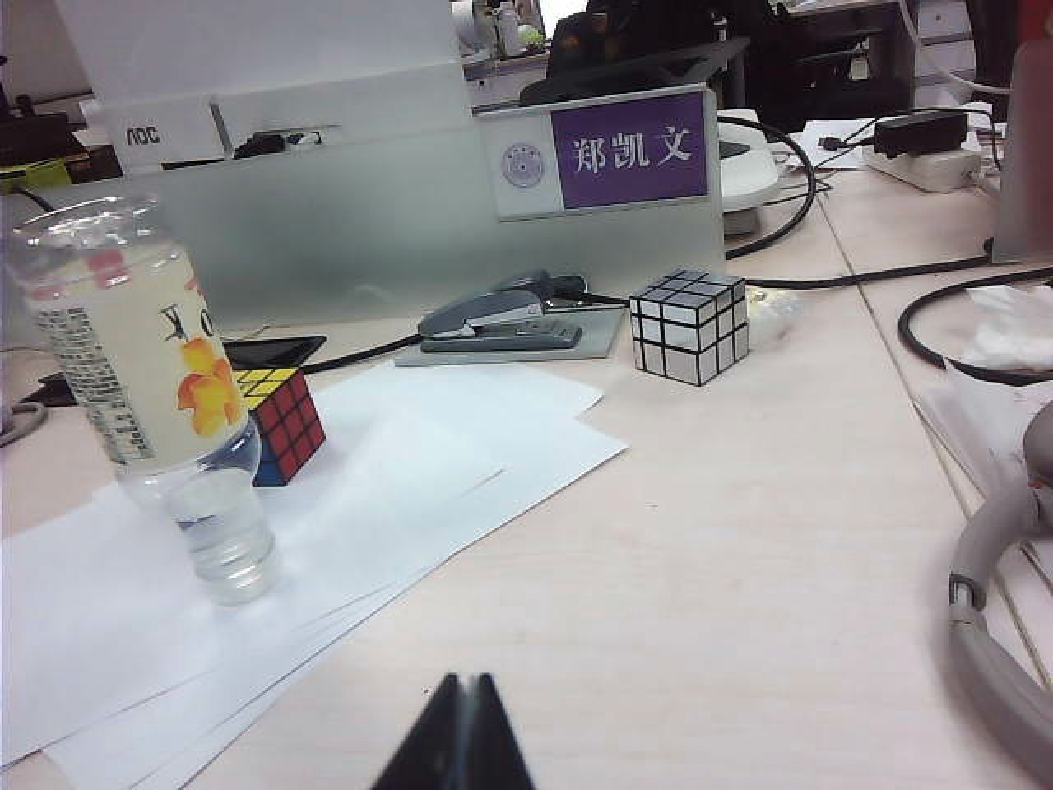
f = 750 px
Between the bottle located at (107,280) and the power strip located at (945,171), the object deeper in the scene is the power strip.
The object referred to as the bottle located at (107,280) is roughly 201 millimeters long.
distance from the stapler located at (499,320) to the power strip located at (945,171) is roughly 507 millimeters
